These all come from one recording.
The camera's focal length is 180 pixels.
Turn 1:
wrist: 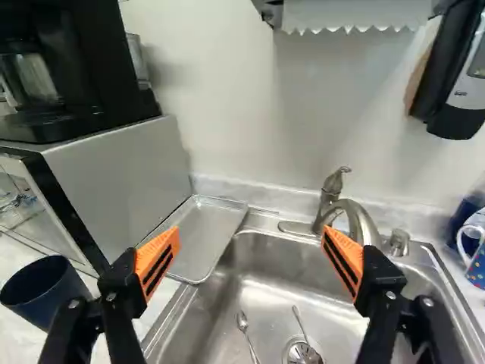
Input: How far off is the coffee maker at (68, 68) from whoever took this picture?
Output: ~340mm
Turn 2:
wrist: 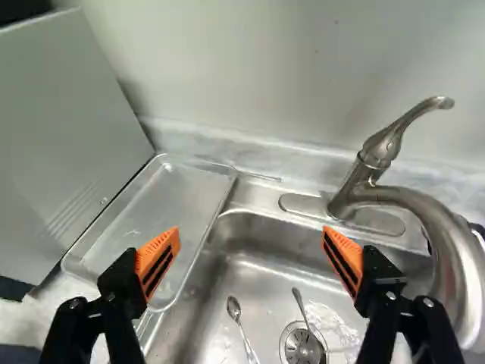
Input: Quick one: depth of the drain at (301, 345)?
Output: ~433mm
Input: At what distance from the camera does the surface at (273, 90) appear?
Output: ~347mm
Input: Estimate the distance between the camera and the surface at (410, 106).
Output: ~304mm
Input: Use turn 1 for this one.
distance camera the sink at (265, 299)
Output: ~596mm
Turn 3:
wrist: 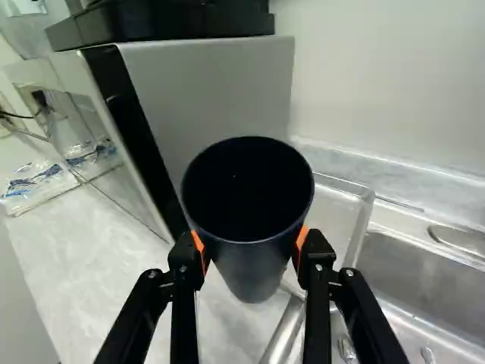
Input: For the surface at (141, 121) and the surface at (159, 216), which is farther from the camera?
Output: the surface at (159, 216)
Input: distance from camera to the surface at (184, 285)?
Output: ~112mm
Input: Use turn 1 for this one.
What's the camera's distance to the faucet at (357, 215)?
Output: ~324mm
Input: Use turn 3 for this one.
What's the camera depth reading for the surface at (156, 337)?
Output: ~259mm
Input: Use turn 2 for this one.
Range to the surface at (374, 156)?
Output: ~264mm
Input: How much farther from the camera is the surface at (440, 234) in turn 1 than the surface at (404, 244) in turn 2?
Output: 163mm
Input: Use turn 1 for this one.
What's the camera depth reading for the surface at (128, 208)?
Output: ~450mm
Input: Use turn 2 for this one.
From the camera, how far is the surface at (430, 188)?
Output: ~377mm
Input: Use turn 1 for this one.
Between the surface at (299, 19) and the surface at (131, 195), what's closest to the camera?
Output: the surface at (299, 19)
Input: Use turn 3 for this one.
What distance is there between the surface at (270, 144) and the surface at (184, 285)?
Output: ~114mm
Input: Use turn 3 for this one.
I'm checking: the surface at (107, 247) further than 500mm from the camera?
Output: no
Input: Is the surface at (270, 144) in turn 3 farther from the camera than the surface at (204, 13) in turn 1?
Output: no
